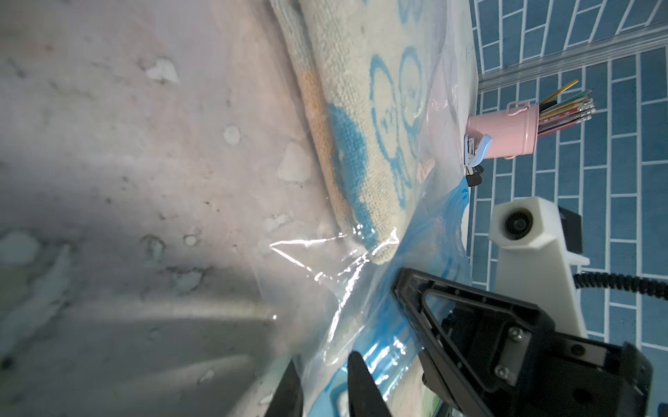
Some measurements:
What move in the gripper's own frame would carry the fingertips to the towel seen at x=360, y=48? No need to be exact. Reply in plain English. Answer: Roughly 1 cm to the right, 11 cm up and 6 cm forward.
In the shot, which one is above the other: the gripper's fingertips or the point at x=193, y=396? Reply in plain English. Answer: In the shot, the gripper's fingertips are above the point at x=193, y=396.
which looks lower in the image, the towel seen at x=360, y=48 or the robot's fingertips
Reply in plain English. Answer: The robot's fingertips are lower in the image.
